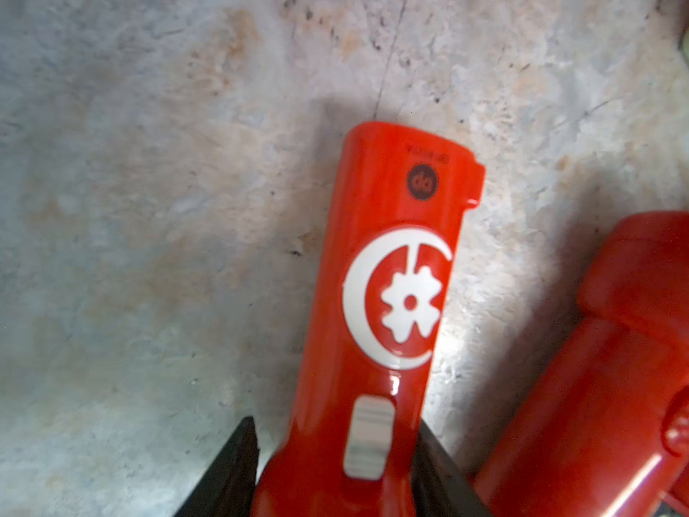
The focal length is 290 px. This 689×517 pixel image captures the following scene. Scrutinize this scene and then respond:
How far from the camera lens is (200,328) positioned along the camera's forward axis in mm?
96

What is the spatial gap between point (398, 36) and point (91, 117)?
0.10 meters

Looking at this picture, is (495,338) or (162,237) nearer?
(162,237)

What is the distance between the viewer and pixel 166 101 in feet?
0.28

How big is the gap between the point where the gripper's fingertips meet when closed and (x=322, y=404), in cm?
3.0

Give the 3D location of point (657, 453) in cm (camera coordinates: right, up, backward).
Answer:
(8.4, -4.9, -8.1)

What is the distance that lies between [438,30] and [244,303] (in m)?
0.10

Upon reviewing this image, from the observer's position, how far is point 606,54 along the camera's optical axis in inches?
4.10

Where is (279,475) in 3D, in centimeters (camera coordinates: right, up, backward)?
(-1.7, -5.2, -7.2)

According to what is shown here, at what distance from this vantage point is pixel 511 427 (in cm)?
10.6

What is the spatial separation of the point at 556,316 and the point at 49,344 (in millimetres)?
180

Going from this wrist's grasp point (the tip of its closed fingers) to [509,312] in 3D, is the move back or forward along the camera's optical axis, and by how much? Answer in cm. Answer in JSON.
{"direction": "forward", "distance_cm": 1.7}

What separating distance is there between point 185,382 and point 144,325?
23 millimetres

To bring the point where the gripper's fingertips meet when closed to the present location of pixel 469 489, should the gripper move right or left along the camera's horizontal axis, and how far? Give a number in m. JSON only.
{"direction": "right", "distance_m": 0.030}

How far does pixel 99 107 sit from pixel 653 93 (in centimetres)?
18.4

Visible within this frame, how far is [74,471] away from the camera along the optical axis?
96 mm

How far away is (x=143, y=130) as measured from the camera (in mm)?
86

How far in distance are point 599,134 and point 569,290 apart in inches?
2.08

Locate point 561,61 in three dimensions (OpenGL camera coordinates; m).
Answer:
(0.073, 0.062, -0.102)

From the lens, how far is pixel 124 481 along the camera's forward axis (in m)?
0.10

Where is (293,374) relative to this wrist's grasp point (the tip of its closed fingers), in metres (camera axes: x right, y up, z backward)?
(-0.014, 0.013, -0.008)

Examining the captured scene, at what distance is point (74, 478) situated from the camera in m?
0.10

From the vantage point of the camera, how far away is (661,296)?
83 millimetres

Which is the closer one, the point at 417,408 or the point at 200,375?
the point at 417,408

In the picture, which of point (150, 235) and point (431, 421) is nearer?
point (150, 235)
